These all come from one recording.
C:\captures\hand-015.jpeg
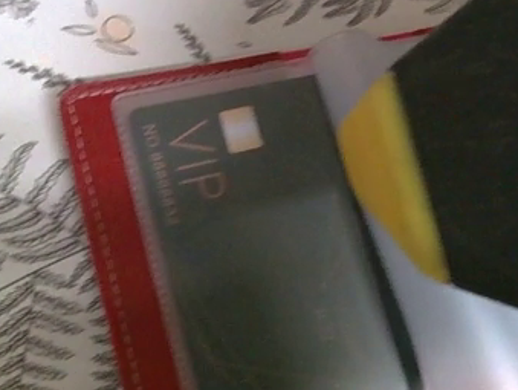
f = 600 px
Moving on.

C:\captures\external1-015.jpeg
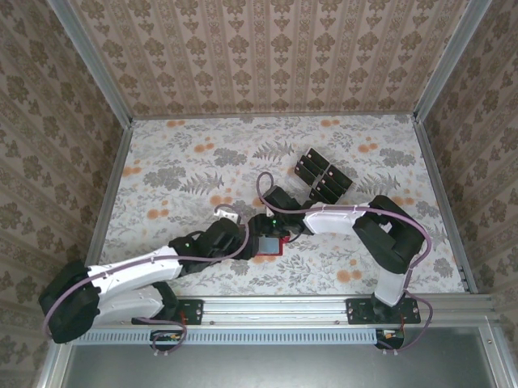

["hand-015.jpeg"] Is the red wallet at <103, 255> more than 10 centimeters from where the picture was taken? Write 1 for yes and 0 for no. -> 1
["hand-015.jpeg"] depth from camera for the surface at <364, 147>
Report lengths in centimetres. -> 10.5 centimeters
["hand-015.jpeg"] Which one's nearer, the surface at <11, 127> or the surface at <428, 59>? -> the surface at <428, 59>
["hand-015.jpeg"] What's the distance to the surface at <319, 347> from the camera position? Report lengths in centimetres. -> 14.7 centimeters
